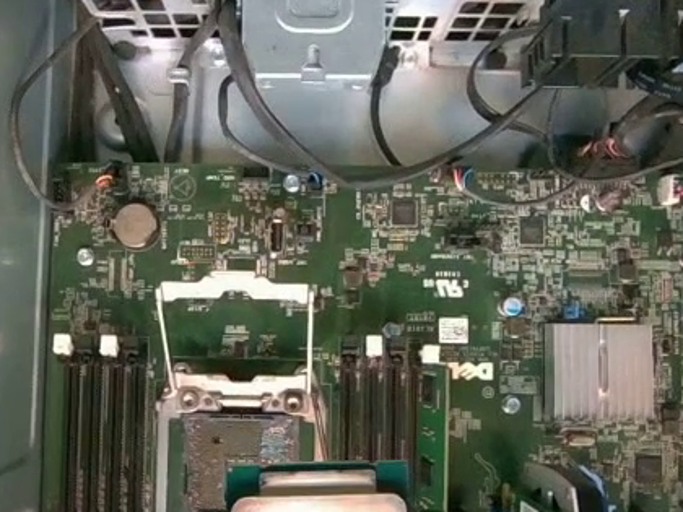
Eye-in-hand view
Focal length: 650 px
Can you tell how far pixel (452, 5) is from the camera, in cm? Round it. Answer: ~28 centimetres
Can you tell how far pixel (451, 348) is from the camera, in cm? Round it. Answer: ~29 centimetres
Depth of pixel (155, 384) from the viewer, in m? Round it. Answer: ~0.28 metres
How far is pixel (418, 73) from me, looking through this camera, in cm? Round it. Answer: ~32 centimetres
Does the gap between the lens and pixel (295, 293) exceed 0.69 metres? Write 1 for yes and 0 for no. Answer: 0
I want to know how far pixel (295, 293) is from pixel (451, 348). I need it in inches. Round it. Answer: ~3 inches
